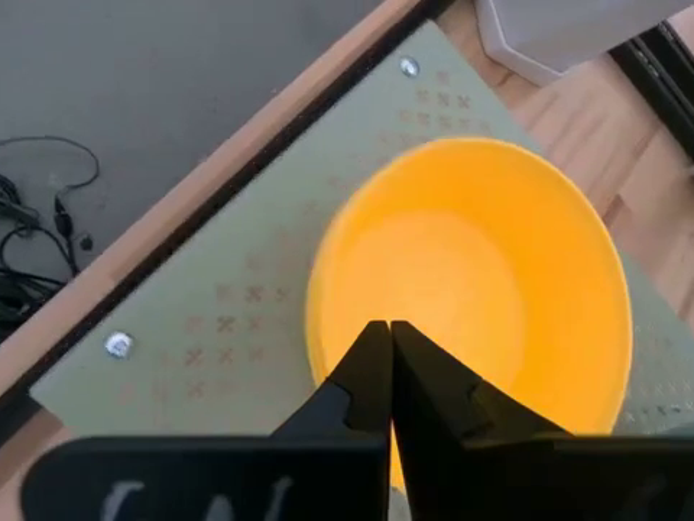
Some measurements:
[request] Which is further off, point column 428, row 107 or point column 668, row 60?
[reply] Point column 668, row 60.
[request] Which is further off, point column 58, row 149 or point column 398, row 280?
[reply] Point column 58, row 149.
[request] Which is further off, point column 133, row 35 or the yellow mini bowls at pixel column 490, row 261?
[reply] Point column 133, row 35.
[request] Which is further off, point column 94, row 339 or point column 632, row 139?
[reply] Point column 632, row 139.
[request] Measure the straight-line distance from the yellow mini bowls at pixel column 490, row 261 to point column 58, row 149.
[reply] Roughly 113.3cm.
[request] Find the distance between point column 94, row 339 and point column 632, row 139.
[reply] Roughly 53.0cm.
